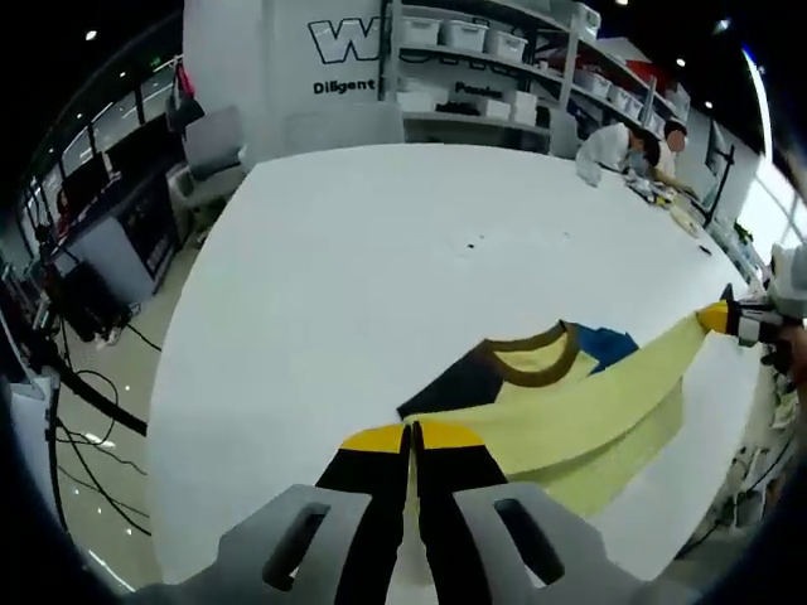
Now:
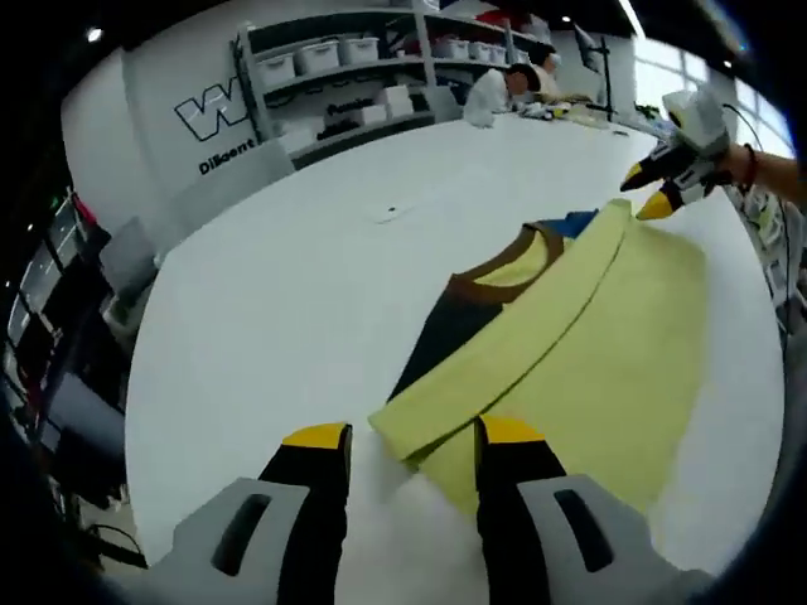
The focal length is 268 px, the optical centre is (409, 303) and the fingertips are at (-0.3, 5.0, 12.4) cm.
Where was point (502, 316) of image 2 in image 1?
[500, 405]
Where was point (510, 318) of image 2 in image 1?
[505, 412]
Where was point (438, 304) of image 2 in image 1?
[463, 358]
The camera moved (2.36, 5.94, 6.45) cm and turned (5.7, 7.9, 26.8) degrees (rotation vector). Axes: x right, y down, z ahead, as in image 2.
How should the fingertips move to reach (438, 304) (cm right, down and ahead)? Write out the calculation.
Same point in image 1: (463, 358)
Lens distortion: small
Without the rotation = (463, 358) rotated by (-5.7, -7.9, -26.8) degrees = (452, 362)
Parallax in y = 362 − 304 = 58 px
Pixels from centre = 362 − 303 = 59 px
Depth = (focal length × move down − pixels from centre × move ahead) / parallax = (268 × 5.94 − 59 × 6.45) / 58 = (1591.92 − 380.55) / 58 = 1211.37 / 58 = 20.9 cm
Right of the camera = (x − centre x) × depth / focal length = (438 − 409) × 20.9 / 268 = 2.3 cm
Down from the camera = (y − centre y) × depth / focal length = (304 − 303) × 20.9 / 268 = 0.1 cm
From the fingertips = (right, down, depth) − fingertips = (2.3, 0.1, 20.9) − (-0.3, 5.0, 12.4) = (2.6, -4.9, 8.5) cm
If I closed now, would that point be between the fingertips? no
